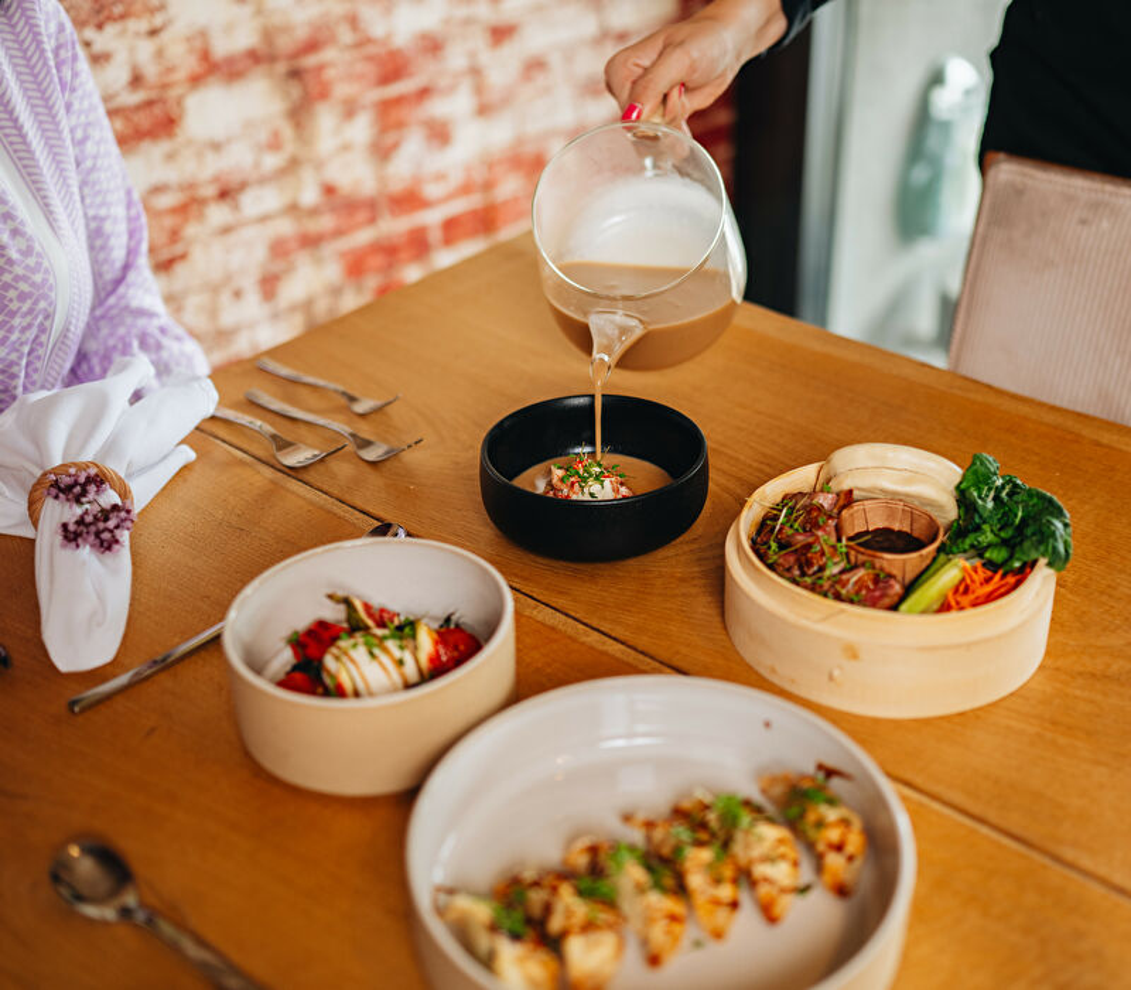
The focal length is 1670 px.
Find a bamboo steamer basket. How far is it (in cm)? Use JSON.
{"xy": [877, 638], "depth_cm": 84.5}
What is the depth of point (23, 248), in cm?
112.5
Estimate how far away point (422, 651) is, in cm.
83.1
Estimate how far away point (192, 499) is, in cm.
105.8
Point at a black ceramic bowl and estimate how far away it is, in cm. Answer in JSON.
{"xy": [593, 516], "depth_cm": 94.2}
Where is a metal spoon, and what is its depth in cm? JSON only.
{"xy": [180, 649], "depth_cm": 91.0}
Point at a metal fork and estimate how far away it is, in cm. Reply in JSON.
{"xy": [354, 439], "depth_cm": 110.8}
